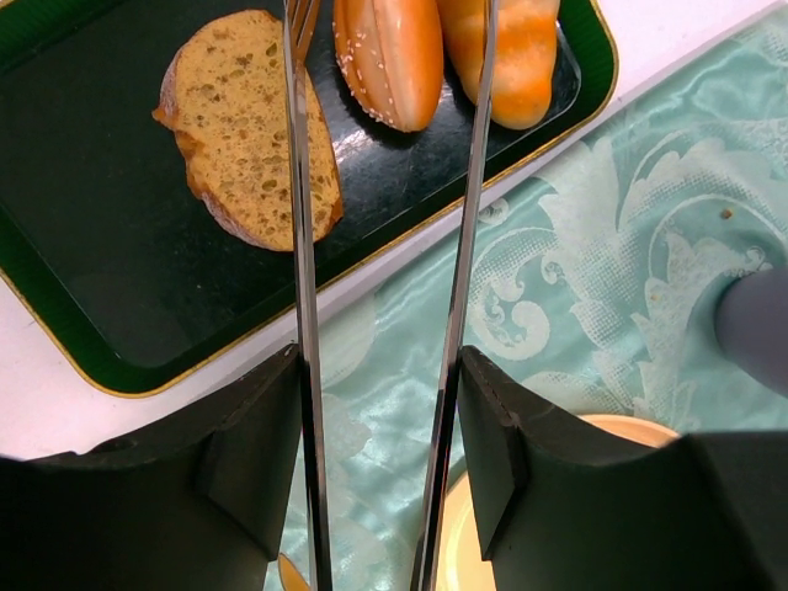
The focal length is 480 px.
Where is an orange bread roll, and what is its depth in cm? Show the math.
Pixel: (387, 40)
Edge pixels: (340, 65), (442, 65)
Apparent size = 442 − 340 = 102 px
True size ≈ 4.6 cm
Depth = focal length × true size ÷ apparent size = 480 × 4.6 ÷ 102 = 21.6 cm
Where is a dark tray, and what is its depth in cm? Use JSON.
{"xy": [121, 264], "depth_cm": 24.9}
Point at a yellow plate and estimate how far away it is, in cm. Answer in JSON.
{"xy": [463, 571], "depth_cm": 28.6}
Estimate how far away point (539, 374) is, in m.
0.281
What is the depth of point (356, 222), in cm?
25.6
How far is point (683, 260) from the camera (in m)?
0.280
